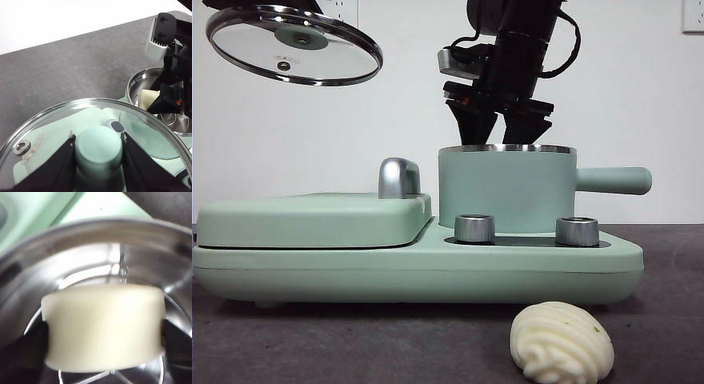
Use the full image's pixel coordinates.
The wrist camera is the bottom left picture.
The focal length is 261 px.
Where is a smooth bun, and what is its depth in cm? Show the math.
Pixel: (105, 325)
Endpoints: (49, 332), (161, 322)
Size in pixels = √((161 - 49)² + (332 - 322)²) = 112 px
Physical size ≈ 4.6 cm
Depth = focal length · physical size / size in pixels = 261 · 4.6 / 112 = 10.7 cm
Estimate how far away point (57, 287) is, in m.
0.129
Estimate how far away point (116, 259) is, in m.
0.121
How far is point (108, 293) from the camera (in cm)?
10.2
